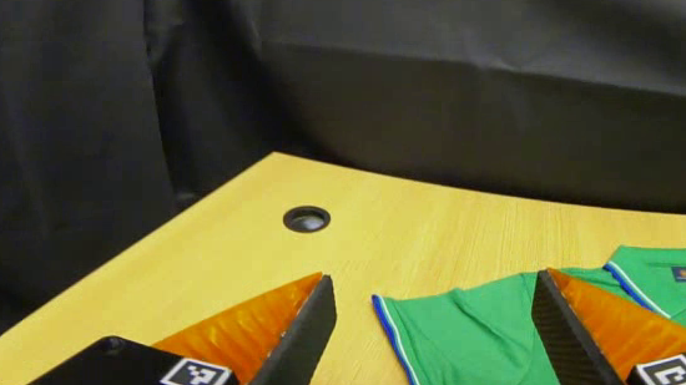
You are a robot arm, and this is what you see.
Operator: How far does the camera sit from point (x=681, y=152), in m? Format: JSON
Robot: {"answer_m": 0.347}
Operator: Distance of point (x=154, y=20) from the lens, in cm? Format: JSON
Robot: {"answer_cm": 53.7}
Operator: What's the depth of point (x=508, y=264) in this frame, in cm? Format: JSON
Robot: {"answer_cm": 35.0}
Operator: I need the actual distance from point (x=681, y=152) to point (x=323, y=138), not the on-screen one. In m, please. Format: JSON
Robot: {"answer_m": 0.481}
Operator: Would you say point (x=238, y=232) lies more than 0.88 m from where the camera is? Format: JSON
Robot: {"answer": false}
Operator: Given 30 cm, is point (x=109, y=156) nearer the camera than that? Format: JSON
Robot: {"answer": false}
